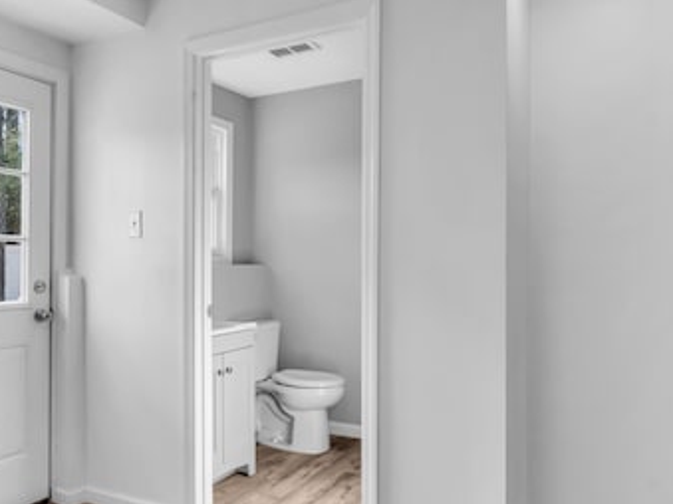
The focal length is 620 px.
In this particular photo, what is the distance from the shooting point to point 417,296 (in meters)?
2.15

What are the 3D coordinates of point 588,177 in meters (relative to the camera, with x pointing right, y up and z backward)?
(0.97, 0.29, -2.55)

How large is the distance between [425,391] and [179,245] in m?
1.20

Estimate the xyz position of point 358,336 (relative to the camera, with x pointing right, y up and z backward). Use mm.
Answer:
(131, -554, -4077)

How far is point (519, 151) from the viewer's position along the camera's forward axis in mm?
2321

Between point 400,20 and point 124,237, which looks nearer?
point 400,20

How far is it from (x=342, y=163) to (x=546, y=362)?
2027 mm

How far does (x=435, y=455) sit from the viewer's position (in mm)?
2111

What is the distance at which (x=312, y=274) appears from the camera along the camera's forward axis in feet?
13.9

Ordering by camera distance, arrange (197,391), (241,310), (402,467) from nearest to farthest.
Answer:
1. (402,467)
2. (197,391)
3. (241,310)

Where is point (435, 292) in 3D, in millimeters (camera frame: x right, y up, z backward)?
(325, -138, -2120)

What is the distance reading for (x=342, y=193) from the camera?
13.6 ft

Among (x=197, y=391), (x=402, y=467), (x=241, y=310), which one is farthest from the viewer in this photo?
(x=241, y=310)

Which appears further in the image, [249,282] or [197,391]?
[249,282]

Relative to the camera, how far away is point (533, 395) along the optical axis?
2.63 meters

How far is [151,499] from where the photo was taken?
8.69 ft

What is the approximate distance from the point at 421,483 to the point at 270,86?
2.90 meters

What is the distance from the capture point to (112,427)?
9.02 feet

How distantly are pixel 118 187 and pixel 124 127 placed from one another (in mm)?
271

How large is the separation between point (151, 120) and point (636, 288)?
6.85 ft

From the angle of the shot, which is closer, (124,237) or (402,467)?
(402,467)

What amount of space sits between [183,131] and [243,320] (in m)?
1.76

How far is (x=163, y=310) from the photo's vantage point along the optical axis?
2.64m
